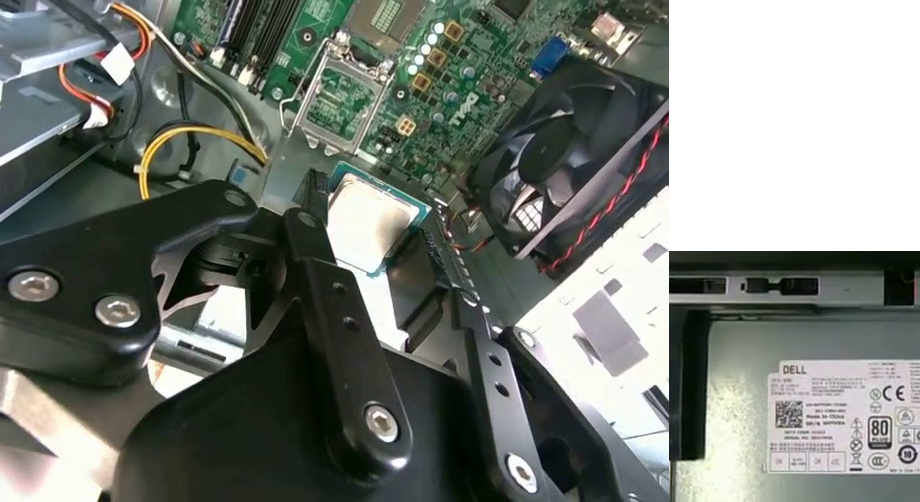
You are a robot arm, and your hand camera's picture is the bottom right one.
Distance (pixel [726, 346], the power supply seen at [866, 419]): 6.0 cm.
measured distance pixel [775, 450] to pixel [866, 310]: 6.2 cm.
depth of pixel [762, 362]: 20.2 cm.
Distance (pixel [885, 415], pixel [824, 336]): 3.8 cm.
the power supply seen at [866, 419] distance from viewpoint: 19.0 cm.
